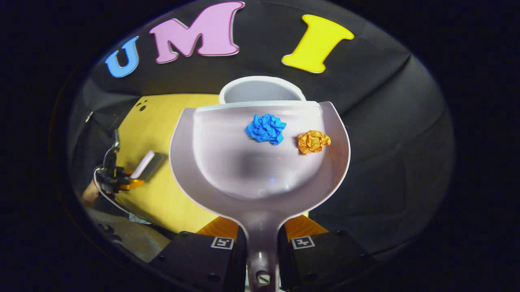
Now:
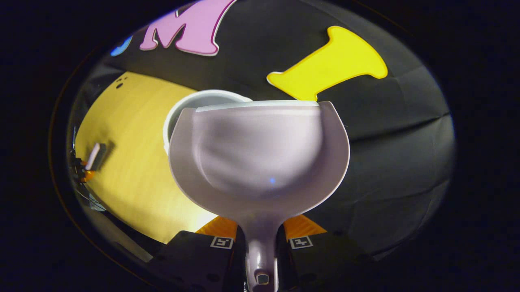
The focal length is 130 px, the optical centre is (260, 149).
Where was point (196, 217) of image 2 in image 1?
hidden
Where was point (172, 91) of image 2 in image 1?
[200, 98]
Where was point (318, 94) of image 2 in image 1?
[323, 62]
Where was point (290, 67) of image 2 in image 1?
[295, 49]
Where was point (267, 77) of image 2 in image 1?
[282, 60]
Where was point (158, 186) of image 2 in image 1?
hidden
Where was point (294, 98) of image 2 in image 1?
[308, 71]
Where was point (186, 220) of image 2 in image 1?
hidden
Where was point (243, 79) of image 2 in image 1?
[264, 68]
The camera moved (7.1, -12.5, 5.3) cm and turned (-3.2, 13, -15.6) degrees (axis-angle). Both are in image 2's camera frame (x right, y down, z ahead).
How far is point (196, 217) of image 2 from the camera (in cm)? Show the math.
Same point in image 1: hidden, so can't triangulate
Estimated depth: about 34.2 cm
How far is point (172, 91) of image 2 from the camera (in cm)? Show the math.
Same point in image 1: (200, 98)
Lens distortion: too large to triangulate
Estimated depth: about 45.3 cm
